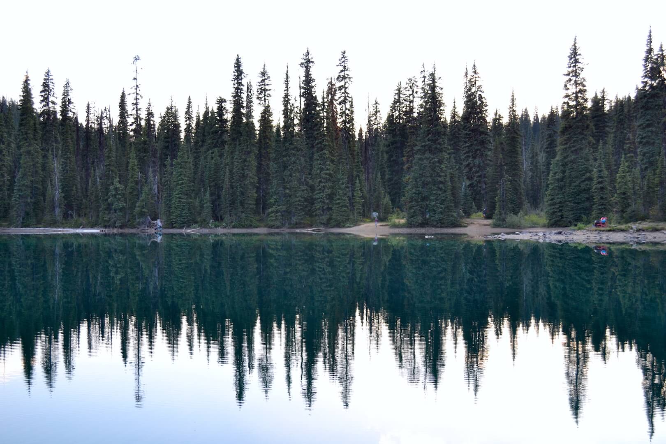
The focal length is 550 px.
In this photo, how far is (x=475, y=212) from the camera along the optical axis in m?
70.0

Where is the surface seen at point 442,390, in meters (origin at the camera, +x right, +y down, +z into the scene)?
(2.19, 3.38, 11.09)

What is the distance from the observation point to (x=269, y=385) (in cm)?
1157

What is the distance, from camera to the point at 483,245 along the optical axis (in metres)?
44.0

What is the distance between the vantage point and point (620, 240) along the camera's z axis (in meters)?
44.8

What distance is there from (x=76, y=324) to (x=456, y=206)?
5246 cm

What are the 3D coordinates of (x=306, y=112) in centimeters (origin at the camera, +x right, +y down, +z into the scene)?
(-361, -1508, 7638)

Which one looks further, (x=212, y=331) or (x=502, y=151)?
(x=502, y=151)

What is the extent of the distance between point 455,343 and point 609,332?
4.66 meters

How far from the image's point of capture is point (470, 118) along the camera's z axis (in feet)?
237

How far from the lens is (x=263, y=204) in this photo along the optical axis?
78.2 metres

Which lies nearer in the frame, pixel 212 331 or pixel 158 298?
pixel 212 331

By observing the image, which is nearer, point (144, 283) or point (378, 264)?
point (144, 283)

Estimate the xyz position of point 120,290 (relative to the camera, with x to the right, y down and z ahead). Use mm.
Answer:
(-9083, 2905, 23609)

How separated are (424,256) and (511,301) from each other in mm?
15742

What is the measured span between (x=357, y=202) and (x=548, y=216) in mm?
24140

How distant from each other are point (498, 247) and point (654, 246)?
422 inches

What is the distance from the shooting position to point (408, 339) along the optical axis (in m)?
14.8

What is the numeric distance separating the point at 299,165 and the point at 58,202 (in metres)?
35.5

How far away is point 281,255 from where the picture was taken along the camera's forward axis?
37.2 m

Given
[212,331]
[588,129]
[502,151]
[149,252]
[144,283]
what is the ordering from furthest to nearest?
[502,151] > [588,129] > [149,252] > [144,283] > [212,331]

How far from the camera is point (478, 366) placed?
12586 millimetres

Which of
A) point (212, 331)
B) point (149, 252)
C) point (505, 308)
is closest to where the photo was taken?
point (212, 331)
